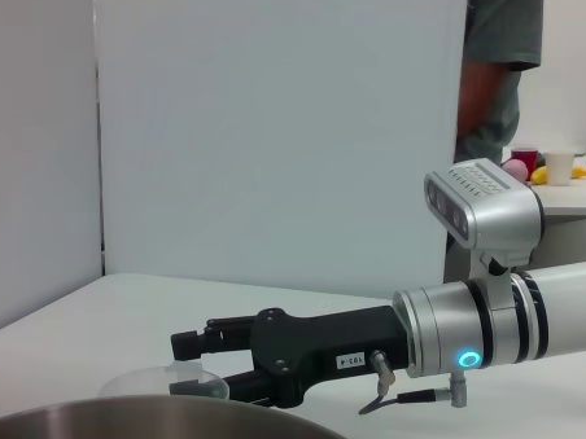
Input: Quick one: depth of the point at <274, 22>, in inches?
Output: 32.7
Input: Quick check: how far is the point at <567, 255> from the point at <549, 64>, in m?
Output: 0.642
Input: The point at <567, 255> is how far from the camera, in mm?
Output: 1850
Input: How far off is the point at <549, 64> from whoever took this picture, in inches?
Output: 87.9
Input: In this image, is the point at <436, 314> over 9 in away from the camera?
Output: Yes
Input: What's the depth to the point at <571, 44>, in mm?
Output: 2212
